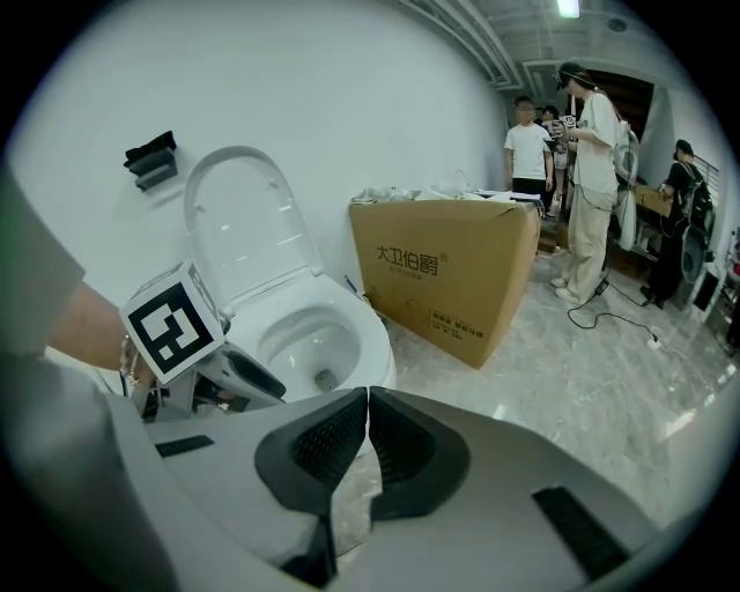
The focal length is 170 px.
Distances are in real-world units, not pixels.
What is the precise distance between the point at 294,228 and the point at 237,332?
1.273ft

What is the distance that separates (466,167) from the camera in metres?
1.423

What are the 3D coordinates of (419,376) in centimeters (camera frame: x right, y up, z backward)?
(20.9, -33.8, -71.1)

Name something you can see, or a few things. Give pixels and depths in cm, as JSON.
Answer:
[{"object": "bowl", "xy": [364, 337], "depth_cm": 34.0}]

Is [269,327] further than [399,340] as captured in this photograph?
No

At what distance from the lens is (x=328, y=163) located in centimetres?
72.3

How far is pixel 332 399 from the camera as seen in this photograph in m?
0.091

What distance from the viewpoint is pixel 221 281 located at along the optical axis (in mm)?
464

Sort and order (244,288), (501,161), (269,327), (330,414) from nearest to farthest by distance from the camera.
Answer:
1. (330,414)
2. (269,327)
3. (244,288)
4. (501,161)

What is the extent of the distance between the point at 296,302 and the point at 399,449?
500mm

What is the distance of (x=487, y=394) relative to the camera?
1.878 ft

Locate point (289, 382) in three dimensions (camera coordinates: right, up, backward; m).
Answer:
(-0.278, -0.284, -0.531)

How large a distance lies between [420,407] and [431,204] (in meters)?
0.591

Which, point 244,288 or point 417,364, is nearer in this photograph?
point 244,288

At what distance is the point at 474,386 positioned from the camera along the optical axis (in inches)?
24.20

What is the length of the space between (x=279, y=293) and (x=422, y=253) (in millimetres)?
529

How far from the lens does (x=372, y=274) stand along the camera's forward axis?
3.195ft

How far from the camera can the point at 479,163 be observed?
1558mm
